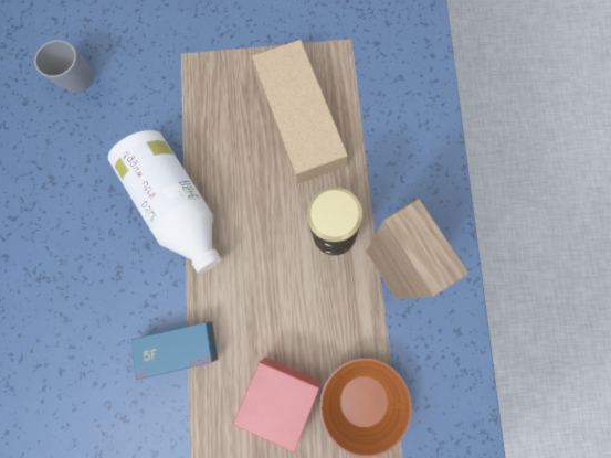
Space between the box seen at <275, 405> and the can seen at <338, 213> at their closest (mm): 135 mm
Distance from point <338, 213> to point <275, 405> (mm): 214 mm
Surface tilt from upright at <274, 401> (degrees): 90 deg
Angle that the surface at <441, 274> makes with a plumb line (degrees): 90 deg
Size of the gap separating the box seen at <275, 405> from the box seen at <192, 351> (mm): 49 mm
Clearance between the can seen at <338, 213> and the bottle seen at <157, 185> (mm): 107 mm
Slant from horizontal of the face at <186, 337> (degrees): 0 deg
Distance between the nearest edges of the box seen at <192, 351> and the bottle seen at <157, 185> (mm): 54 mm
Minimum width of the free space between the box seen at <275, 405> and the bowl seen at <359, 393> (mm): 5 mm
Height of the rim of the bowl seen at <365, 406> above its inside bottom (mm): 27 mm
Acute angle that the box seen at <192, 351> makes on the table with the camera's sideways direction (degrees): 12 deg
